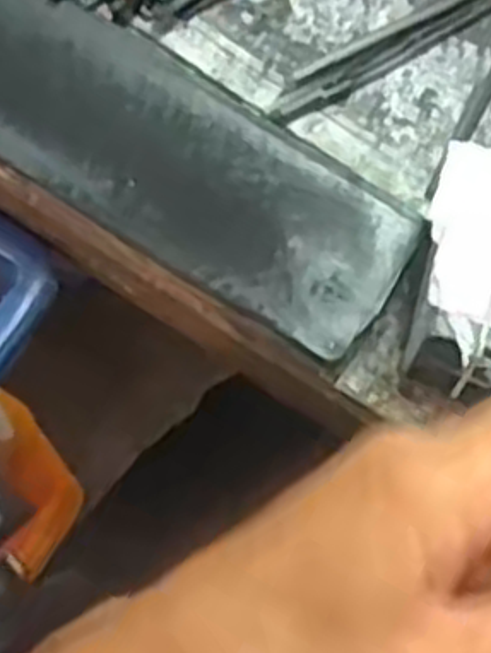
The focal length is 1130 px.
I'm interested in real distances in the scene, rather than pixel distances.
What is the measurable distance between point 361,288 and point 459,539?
129 mm

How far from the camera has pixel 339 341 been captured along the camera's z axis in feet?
1.11

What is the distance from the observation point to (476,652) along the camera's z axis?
0.742 feet

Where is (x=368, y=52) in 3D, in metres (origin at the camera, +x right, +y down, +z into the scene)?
(0.041, -0.093, 0.379)

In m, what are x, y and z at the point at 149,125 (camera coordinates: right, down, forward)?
(-0.030, -0.063, 0.354)

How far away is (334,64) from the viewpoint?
1.229 feet

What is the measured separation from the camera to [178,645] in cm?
22.5

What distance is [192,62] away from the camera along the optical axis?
0.38 m

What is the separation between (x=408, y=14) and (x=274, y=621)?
239 millimetres

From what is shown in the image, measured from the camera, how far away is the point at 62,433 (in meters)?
0.92

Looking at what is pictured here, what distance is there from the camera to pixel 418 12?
386 mm

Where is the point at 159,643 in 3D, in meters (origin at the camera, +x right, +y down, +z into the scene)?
(-0.017, 0.064, 0.227)

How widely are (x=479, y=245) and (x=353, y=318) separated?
47 mm

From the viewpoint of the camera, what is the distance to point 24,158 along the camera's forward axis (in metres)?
0.35

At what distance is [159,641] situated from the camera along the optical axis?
8.97 inches
